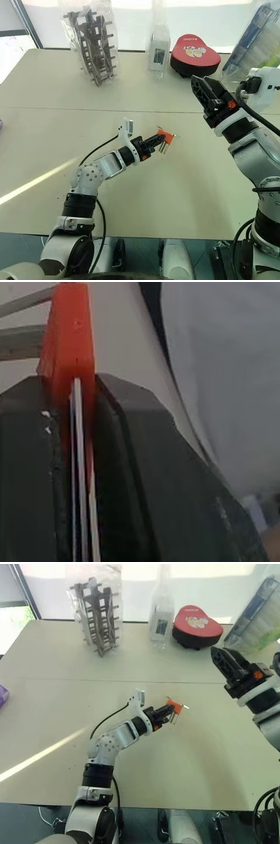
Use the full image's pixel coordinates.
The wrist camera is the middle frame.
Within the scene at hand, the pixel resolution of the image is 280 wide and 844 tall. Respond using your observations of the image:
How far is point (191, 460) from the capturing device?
7.7 centimetres

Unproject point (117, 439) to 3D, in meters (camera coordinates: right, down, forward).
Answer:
(-0.003, 0.002, 0.077)

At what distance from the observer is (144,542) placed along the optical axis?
0.219ft

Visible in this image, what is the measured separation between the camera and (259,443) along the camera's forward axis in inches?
26.05

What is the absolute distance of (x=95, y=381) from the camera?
101 millimetres

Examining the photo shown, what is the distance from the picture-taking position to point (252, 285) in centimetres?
64.1

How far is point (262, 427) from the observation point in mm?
658

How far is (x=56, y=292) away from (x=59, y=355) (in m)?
0.015

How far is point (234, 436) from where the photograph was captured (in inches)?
26.05

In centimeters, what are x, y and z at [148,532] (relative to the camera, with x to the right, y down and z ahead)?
(0.1, 1.2, 6.7)

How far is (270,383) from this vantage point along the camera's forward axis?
64.8 cm

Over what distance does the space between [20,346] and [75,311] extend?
3.3 centimetres

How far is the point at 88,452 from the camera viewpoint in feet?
0.295

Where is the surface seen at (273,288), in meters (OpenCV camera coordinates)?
(0.140, -0.143, 0.638)
